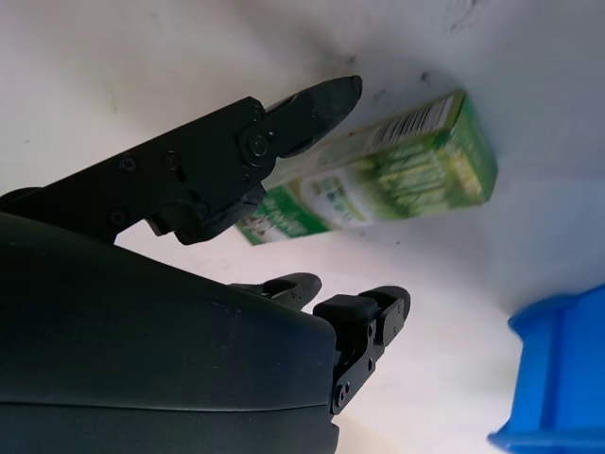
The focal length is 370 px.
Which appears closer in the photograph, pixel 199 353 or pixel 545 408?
pixel 199 353

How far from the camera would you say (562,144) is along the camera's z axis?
14.2 cm

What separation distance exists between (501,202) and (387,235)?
6.2 centimetres

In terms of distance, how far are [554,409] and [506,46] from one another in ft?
0.47

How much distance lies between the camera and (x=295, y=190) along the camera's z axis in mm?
167

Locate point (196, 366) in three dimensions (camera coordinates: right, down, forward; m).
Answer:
(-0.019, 0.023, 0.062)

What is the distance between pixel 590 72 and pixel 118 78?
0.21m

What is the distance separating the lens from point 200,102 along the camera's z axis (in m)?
0.19

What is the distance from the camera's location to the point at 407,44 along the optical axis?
13.7 cm

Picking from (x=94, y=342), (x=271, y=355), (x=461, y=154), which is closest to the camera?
(x=94, y=342)

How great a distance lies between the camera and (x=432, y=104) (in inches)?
5.59

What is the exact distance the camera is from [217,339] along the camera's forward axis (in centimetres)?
6.6

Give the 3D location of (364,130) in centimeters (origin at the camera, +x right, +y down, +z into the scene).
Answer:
(2.3, -4.2, 16.1)

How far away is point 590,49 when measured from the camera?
0.12 meters

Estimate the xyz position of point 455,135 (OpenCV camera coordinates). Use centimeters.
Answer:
(4.7, -3.0, 12.0)

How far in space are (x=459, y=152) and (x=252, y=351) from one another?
0.09 m

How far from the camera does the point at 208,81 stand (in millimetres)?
179

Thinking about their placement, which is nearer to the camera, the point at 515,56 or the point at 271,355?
the point at 271,355

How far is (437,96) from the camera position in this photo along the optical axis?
144mm

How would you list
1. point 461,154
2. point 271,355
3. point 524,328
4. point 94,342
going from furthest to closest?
point 524,328
point 461,154
point 271,355
point 94,342

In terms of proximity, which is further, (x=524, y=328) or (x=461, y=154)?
(x=524, y=328)

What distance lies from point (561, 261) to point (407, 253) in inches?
2.97
